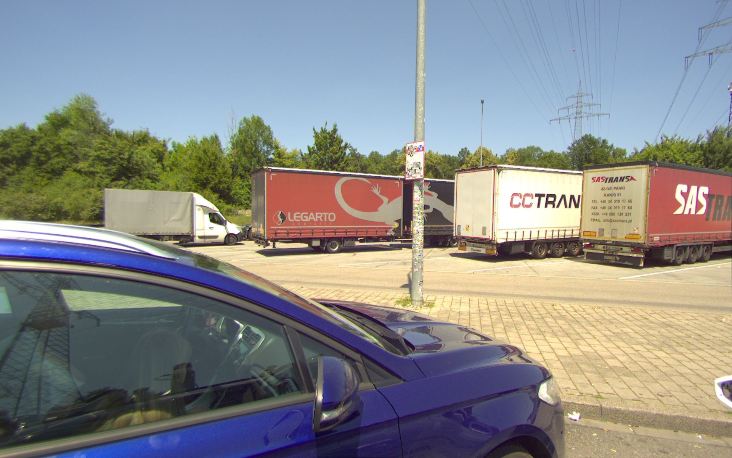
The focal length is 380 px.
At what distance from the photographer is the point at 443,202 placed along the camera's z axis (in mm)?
22768

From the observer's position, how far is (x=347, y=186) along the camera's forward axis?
19.4 m

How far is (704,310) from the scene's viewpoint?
20.5ft

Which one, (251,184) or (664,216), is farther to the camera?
(251,184)

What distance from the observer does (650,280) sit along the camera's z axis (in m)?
11.3

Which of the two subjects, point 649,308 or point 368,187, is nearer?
point 649,308

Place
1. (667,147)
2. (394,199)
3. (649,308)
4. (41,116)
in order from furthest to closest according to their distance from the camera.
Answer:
(41,116) > (667,147) > (394,199) > (649,308)

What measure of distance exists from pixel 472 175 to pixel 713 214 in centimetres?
1141

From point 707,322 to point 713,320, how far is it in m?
0.32

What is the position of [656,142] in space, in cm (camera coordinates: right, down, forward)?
(3027, -901, 3951)

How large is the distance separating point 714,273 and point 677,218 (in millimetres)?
3674

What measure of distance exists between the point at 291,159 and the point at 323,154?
143 inches

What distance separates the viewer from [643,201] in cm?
1419

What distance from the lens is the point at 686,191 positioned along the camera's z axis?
52.3ft

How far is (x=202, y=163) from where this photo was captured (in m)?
36.7

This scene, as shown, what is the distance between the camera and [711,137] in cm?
3571

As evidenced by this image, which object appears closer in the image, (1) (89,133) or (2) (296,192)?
(2) (296,192)

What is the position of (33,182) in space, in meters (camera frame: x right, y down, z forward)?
(-31.99, -4.53, 35.83)

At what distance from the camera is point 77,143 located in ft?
143

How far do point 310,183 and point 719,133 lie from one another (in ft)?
135

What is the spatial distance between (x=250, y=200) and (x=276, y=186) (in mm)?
2532

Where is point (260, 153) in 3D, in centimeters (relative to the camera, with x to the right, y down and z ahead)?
(-1168, -811, 4052)

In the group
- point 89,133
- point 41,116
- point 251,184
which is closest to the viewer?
point 251,184
